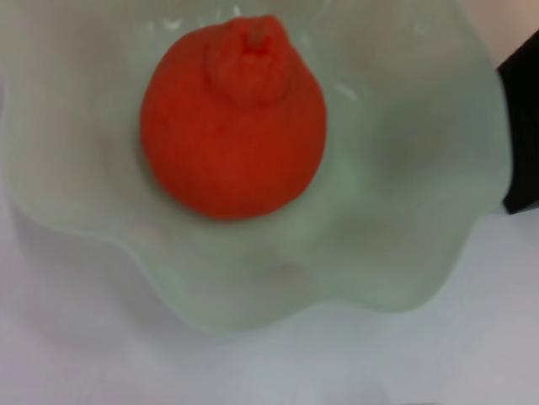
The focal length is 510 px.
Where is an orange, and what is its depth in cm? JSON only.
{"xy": [231, 119], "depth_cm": 18.8}
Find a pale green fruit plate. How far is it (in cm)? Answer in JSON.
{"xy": [404, 252], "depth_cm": 21.0}
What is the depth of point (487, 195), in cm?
21.9
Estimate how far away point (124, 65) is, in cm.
24.3
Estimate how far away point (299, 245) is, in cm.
23.3
